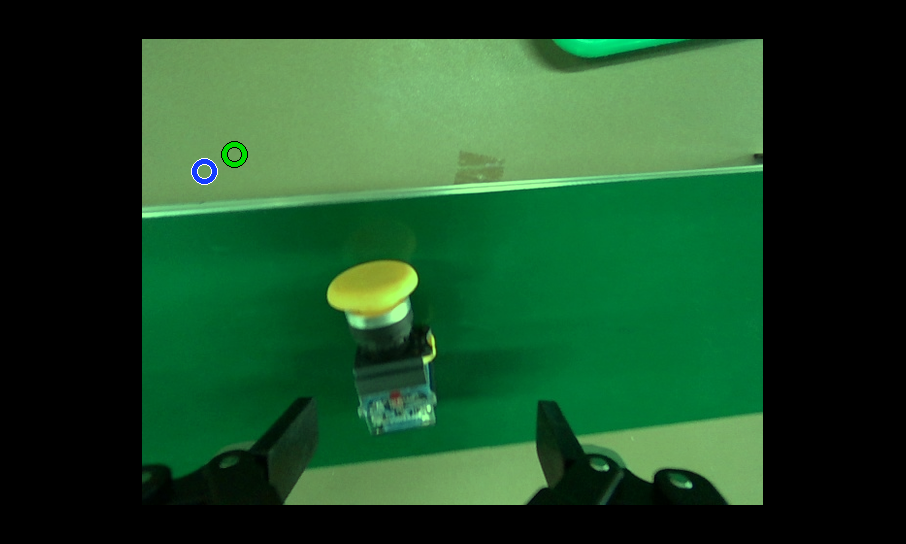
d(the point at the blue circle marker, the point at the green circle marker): 0.8 in
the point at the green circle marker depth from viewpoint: 8.7 in
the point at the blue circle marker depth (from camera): 8.7 in
